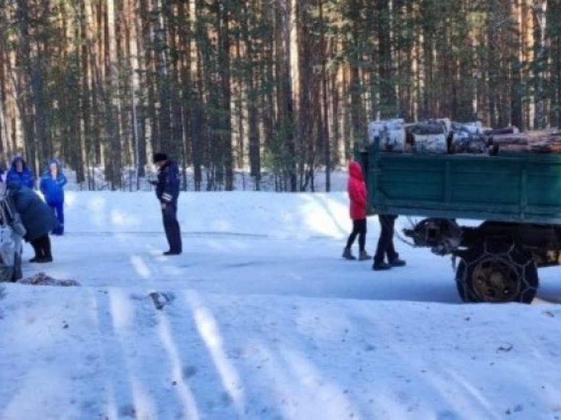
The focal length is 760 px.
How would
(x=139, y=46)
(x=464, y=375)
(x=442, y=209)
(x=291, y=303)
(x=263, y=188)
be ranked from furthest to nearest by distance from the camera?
(x=139, y=46)
(x=263, y=188)
(x=442, y=209)
(x=291, y=303)
(x=464, y=375)

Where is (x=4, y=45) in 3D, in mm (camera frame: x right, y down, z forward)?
(-12415, -7431, 34195)

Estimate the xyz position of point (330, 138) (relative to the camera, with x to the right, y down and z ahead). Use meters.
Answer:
(2.15, -3.09, 32.83)

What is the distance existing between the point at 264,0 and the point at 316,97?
461 cm

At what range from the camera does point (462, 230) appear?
8679 millimetres

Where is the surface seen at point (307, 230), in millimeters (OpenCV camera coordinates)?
(574, 427, 16152)

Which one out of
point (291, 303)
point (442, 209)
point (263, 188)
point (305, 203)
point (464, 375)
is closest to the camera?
point (464, 375)

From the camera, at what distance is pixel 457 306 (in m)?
6.52

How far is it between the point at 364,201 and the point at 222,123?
53.7 feet

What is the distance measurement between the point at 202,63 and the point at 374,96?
25.4 feet

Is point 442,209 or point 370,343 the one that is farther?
point 442,209

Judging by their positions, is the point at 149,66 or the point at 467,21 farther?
the point at 149,66

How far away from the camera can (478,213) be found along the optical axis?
27.3 ft

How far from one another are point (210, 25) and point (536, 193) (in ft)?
76.6

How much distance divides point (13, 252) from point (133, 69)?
762 inches

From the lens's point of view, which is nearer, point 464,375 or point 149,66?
point 464,375

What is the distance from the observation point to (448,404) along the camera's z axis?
4.85 meters

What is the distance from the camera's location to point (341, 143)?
40819mm

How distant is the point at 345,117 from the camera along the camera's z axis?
120ft

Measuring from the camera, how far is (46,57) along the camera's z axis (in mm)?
35464

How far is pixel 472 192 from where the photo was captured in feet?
27.2

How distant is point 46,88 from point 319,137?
15.6 metres

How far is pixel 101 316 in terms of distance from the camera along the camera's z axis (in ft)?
20.4
